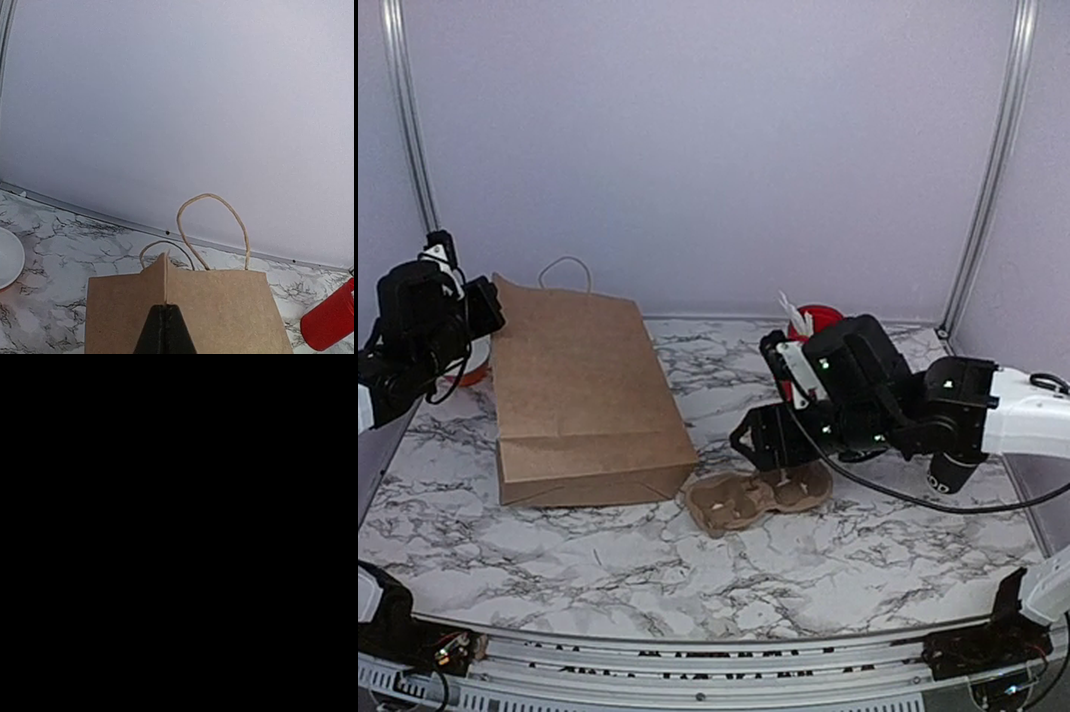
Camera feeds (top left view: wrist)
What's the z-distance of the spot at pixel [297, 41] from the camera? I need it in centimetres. 37.8 cm.
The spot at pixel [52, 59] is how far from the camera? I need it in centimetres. 37.1 cm.
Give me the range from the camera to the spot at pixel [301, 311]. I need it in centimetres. 51.0 cm.
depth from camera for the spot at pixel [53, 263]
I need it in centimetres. 38.6 cm.
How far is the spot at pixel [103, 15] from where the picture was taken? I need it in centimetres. 34.2 cm.
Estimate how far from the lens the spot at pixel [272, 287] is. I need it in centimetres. 55.0 cm.
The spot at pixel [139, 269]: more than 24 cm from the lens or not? Yes.
